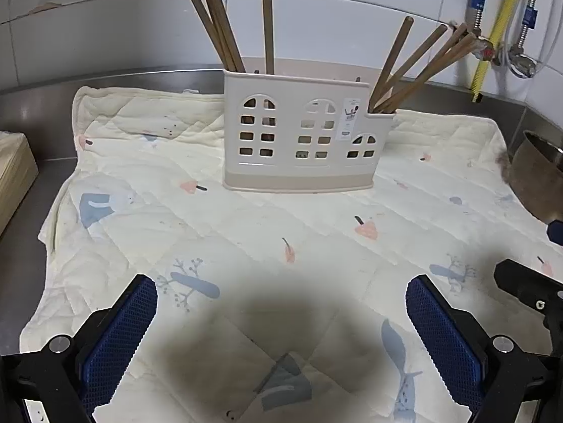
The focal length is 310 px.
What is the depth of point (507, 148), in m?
0.572
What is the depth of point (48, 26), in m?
0.295
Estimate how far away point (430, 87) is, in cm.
45.6
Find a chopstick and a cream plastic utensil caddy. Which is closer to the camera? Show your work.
Chopstick: pixel (268, 60), depth ≈ 26.6 cm
Cream plastic utensil caddy: pixel (299, 129), depth ≈ 32.2 cm
Comparison: 26.6 < 32.2
Answer: chopstick
